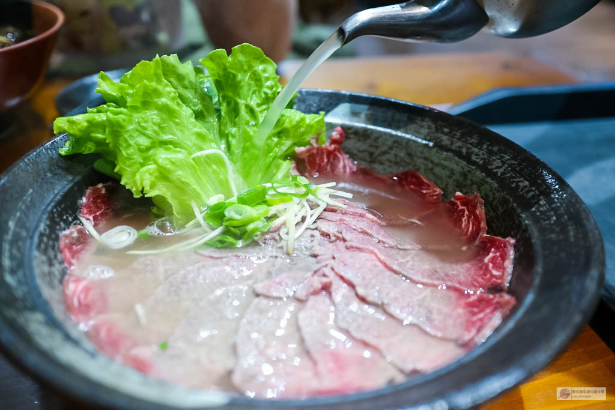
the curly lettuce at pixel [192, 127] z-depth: 29.8 cm.
